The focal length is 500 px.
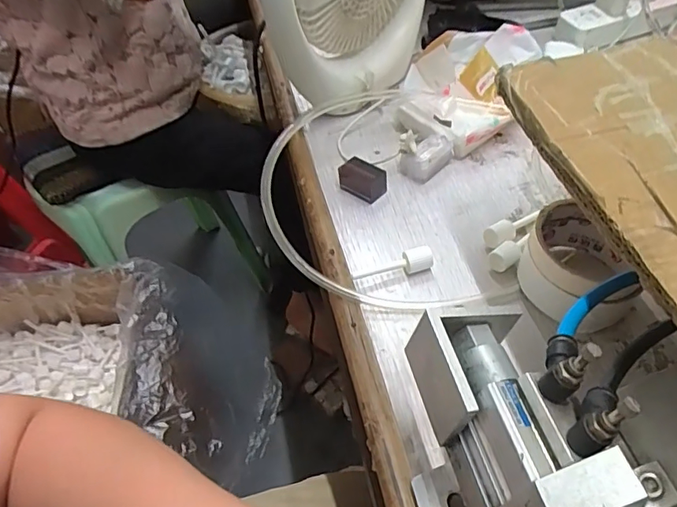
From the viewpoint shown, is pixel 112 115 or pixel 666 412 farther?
pixel 112 115

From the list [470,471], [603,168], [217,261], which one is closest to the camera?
[470,471]

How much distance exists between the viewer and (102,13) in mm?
802

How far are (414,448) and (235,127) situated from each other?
0.785m

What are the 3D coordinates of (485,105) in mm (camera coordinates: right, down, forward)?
(149, -147, 495)

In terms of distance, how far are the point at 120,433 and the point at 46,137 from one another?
3.183 ft

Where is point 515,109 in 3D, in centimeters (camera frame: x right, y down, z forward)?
(10.9, -8.7, 29.9)

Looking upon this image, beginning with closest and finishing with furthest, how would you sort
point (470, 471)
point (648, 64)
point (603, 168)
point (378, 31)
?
point (470, 471)
point (603, 168)
point (648, 64)
point (378, 31)

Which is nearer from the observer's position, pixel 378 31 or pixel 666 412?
pixel 666 412

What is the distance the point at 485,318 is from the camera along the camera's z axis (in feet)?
0.868

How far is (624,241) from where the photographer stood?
0.701 ft

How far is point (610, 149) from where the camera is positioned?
0.257 meters

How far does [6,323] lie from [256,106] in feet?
1.797

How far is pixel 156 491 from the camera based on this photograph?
222 mm

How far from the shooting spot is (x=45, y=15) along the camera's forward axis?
77.9cm

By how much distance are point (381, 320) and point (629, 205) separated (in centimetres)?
19.7

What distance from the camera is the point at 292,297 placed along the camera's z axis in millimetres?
1105

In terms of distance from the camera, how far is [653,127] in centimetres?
26.5

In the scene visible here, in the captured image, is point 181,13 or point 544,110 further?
point 181,13

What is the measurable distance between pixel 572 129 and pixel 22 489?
34.5 cm

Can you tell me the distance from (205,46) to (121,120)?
23.7cm

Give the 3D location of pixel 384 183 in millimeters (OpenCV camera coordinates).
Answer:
(46, -63, 464)

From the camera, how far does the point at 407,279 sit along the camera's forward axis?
1.307ft
